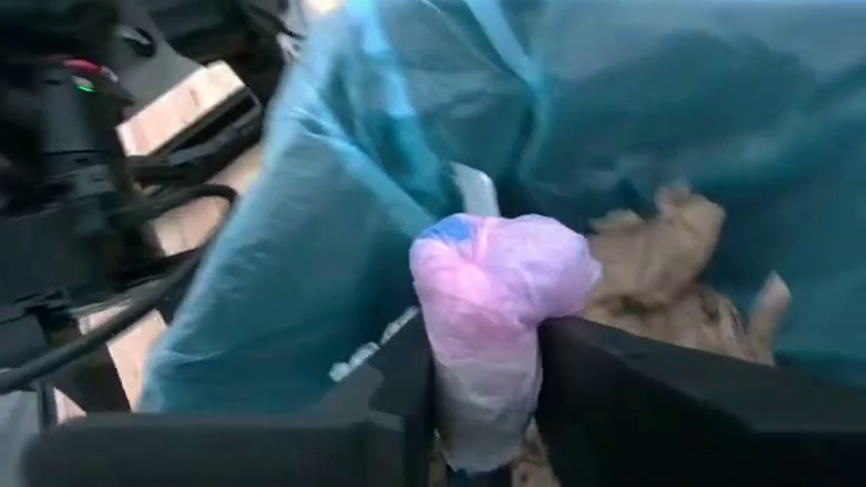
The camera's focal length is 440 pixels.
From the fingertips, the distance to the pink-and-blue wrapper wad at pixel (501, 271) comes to 31 millimeters.
